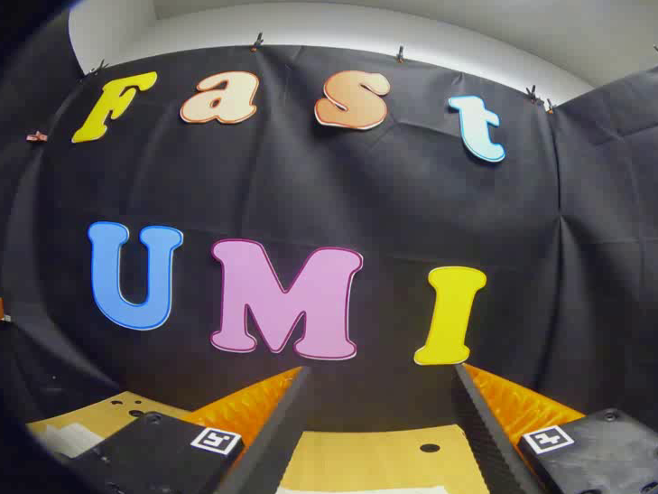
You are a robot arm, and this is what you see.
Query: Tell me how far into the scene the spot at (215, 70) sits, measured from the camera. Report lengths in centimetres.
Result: About 83.3 centimetres
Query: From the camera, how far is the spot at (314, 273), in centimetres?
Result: About 75.4 centimetres
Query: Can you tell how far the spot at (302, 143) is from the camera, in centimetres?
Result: About 80.1 centimetres
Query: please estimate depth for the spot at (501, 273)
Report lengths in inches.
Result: About 30.6 inches
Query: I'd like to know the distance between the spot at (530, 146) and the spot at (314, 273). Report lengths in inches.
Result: About 37.7 inches
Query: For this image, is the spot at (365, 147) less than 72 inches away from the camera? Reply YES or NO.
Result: YES
